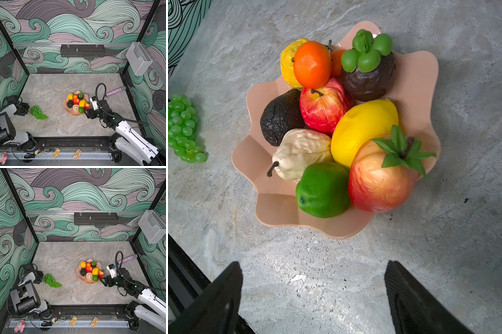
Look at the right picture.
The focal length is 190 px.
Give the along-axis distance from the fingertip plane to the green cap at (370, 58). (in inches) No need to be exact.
6in
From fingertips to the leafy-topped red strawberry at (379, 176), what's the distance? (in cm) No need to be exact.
7cm
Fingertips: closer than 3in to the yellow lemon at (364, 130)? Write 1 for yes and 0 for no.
0
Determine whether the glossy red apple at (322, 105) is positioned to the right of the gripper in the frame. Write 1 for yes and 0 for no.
1
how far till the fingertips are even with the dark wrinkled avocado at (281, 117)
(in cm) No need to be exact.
17cm
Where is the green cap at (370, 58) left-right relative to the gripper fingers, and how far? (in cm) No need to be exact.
right 6cm
